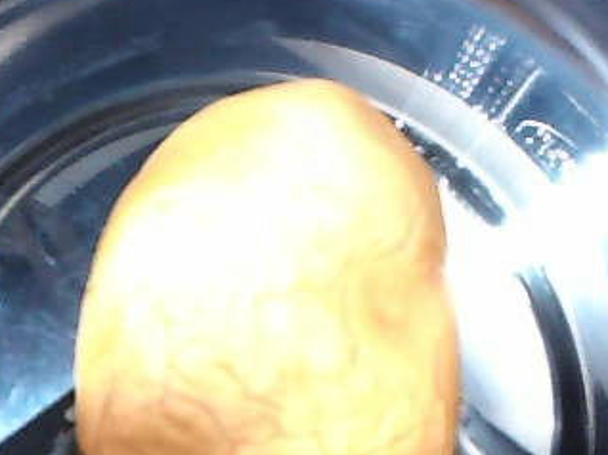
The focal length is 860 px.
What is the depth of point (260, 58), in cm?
16.4
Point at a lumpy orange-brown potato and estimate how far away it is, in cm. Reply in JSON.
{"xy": [266, 362], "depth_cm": 9.1}
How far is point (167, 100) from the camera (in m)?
0.170
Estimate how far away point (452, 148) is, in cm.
16.5
